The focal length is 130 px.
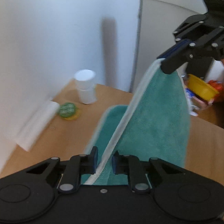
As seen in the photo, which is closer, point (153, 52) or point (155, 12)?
point (155, 12)

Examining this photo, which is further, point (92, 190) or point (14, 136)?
point (14, 136)

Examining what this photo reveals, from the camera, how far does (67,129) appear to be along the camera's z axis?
0.764ft

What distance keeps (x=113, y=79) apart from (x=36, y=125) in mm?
459

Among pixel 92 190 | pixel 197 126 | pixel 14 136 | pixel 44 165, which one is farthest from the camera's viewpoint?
pixel 197 126

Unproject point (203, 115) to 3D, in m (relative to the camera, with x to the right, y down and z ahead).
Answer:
(0.928, 0.024, 1.055)

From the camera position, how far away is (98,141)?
219mm

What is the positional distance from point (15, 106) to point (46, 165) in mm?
179

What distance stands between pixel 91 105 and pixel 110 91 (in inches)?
2.39

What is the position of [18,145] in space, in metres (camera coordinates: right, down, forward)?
(-0.190, 0.066, 0.204)

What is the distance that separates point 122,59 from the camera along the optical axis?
615mm

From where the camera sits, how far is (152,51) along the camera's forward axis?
36.1 cm

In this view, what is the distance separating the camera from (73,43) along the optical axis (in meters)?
0.28

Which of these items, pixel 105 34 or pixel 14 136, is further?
pixel 105 34

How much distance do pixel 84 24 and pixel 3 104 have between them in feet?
0.93

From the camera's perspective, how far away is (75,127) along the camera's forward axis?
0.779ft

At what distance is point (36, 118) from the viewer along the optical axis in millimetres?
230

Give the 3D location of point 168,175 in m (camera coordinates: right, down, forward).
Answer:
(0.034, 0.037, 0.064)

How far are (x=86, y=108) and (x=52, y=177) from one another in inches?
8.11

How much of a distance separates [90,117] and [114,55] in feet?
1.25

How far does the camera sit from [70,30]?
0.26 metres

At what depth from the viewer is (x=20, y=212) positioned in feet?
0.10

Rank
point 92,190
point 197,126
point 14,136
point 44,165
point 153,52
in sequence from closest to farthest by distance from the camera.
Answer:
1. point 92,190
2. point 44,165
3. point 14,136
4. point 197,126
5. point 153,52
